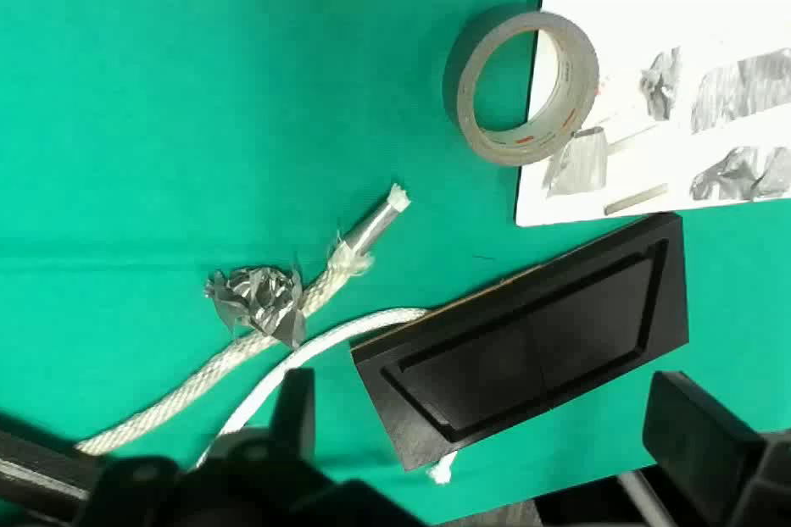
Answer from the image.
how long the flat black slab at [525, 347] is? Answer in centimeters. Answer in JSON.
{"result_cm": 30.9}
